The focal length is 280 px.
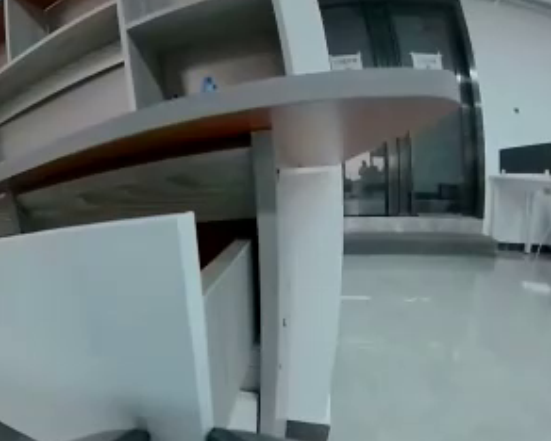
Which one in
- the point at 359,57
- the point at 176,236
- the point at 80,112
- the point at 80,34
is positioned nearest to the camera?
the point at 176,236

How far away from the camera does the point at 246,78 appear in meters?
0.52

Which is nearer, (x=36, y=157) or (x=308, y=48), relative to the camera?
(x=36, y=157)

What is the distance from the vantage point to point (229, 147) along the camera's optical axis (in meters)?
0.17

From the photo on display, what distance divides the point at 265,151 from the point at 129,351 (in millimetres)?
124

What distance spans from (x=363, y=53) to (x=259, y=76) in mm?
2514

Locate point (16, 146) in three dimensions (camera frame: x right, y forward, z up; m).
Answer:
(-0.643, 0.559, 0.241)

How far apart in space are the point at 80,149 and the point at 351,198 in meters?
2.70

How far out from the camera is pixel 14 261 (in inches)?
3.39

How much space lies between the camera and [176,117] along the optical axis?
0.12 metres

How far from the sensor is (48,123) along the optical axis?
0.54 metres

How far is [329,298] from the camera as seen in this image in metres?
0.64

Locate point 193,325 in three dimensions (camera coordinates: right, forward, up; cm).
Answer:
(-2.6, 8.8, -3.4)

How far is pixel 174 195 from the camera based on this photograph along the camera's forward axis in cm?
18.5

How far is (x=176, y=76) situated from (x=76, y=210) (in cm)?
42.2

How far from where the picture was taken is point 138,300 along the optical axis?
0.09 meters

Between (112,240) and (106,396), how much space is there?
6.8 cm

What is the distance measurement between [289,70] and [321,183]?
22.8 centimetres

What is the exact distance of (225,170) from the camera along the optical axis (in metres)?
0.18

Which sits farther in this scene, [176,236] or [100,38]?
[100,38]

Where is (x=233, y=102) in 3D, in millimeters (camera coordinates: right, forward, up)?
(-15, 118, 48)

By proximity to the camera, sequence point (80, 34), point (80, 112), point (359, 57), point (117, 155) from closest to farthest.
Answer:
point (117, 155) → point (80, 34) → point (80, 112) → point (359, 57)

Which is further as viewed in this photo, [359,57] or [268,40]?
[359,57]
